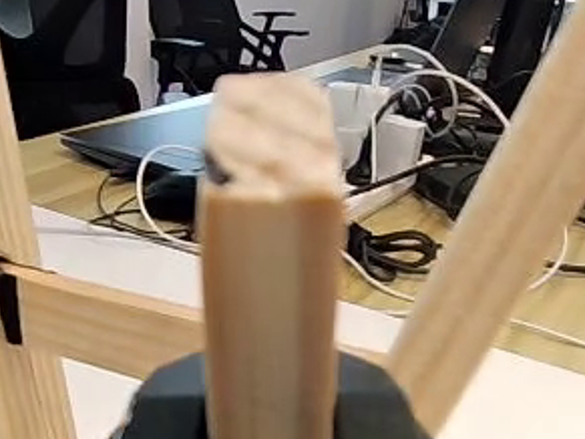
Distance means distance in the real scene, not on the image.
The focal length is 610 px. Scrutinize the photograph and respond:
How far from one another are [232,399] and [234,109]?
0.03 m

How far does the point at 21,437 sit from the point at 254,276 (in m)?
0.17

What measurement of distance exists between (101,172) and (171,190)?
155 millimetres

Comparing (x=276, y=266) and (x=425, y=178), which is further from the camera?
(x=425, y=178)

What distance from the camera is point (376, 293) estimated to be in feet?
1.62

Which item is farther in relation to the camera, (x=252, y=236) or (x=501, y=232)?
(x=501, y=232)

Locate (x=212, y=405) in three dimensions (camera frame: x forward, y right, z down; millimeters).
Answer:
(65, -9, 20)

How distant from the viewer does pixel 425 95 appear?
0.73 metres

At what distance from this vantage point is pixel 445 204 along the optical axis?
0.66 meters

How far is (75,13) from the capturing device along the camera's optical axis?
5.088 feet

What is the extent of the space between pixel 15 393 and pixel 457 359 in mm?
143

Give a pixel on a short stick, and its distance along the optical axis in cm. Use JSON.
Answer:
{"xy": [270, 309], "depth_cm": 6.0}

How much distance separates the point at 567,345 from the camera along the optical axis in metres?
0.44

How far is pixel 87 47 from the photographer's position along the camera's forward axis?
157.3 centimetres

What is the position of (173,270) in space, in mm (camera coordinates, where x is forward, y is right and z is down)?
(486, -95, 41)

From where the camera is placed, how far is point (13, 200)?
195 millimetres

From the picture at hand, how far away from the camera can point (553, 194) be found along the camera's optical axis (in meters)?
0.12

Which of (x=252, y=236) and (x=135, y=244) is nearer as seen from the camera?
(x=252, y=236)
